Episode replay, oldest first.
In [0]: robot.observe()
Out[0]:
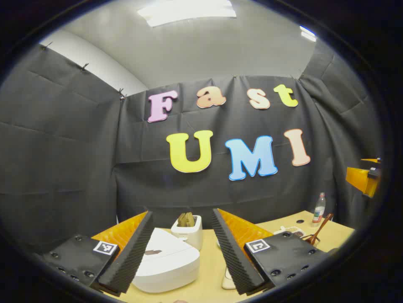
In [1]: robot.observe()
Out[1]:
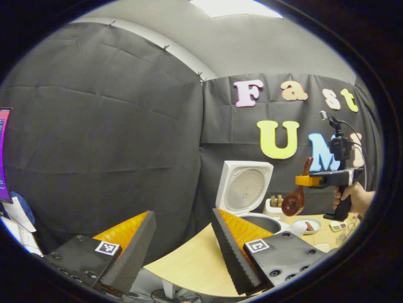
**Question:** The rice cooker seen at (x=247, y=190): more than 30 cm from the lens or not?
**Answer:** Yes.

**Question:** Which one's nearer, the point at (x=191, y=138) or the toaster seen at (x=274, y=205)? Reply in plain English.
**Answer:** In this photo, of the point at (x=191, y=138) and the toaster seen at (x=274, y=205), the one closer to the camera is the toaster seen at (x=274, y=205).

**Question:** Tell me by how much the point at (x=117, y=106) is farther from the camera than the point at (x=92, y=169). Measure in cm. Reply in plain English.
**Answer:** The front-to-back separation from the point at (x=92, y=169) back to the point at (x=117, y=106) is 11.0 cm.

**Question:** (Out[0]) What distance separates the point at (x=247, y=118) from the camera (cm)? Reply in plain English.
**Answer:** Looking through the camera, the point at (x=247, y=118) is about 97.4 cm away.

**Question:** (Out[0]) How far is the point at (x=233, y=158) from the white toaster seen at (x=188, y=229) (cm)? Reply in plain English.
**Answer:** Going straight from the point at (x=233, y=158) to the white toaster seen at (x=188, y=229) covers 60.3 cm.

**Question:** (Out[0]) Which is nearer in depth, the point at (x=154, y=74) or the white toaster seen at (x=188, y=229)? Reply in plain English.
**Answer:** Between the point at (x=154, y=74) and the white toaster seen at (x=188, y=229), the lens is nearest to the white toaster seen at (x=188, y=229).

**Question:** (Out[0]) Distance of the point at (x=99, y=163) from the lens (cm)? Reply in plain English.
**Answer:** Judging by eye, the point at (x=99, y=163) is 87.2 cm from the camera.

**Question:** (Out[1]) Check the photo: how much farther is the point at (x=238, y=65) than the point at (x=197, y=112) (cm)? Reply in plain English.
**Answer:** The depth gap between the point at (x=197, y=112) and the farther point at (x=238, y=65) is 112.6 cm.

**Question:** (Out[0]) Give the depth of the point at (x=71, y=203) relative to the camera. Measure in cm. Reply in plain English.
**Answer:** Seen from the camera, the point at (x=71, y=203) lies at a depth of 50.3 cm.

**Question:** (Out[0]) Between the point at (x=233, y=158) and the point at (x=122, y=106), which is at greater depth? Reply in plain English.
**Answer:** Out of the point at (x=233, y=158) and the point at (x=122, y=106), the one further from the camera is the point at (x=122, y=106).

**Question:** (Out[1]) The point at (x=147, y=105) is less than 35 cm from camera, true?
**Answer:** No.

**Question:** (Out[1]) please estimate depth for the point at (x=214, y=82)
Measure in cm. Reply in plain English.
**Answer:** Judging by eye, the point at (x=214, y=82) is 137.5 cm from the camera.

